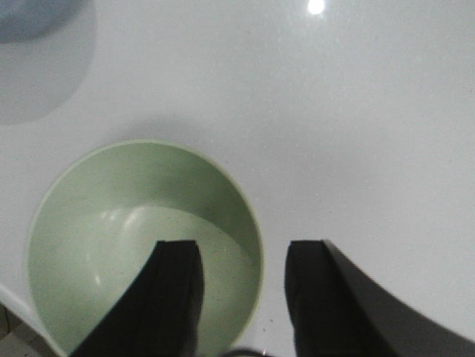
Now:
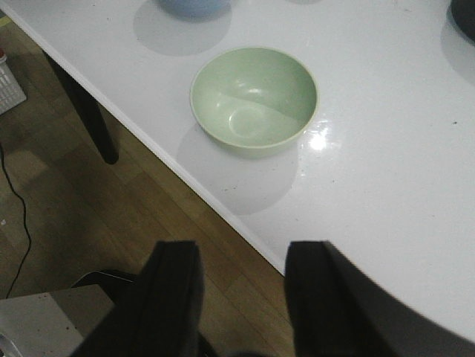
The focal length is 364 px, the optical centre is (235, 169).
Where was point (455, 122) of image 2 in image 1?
out of view
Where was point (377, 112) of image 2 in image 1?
[383, 175]
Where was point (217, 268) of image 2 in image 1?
hidden
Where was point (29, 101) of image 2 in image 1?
out of view
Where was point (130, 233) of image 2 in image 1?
hidden
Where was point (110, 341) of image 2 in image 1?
on the gripper
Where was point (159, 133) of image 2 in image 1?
[23, 287]
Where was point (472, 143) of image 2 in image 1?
out of view
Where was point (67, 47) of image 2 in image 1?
out of view
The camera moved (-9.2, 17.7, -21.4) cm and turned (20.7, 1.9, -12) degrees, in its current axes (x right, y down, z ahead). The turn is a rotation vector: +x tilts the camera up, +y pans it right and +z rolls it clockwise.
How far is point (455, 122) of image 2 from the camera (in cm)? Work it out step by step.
In image 1: out of view, so can't triangulate
Depth by eye ≈ 43.4 cm
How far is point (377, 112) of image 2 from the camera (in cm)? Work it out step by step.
In image 1: (383, 175)
Lens distortion: small
Corrected for the turn = (383, 175) rotated by (-20.7, -1.9, 12) degrees = (363, 345)
Disparity in y = 345 - 112 = 233 px
Pixels from centre = 345 - 169 = 176 px
Depth = (focal length · move down - pixels from centre · move ahead) / disparity = (364 · 17.7 - 176 · (-21.4)) / 233 = (6442.8 - (-3766.4)) / 233 = 10209.2 / 233 = 43.8 cm
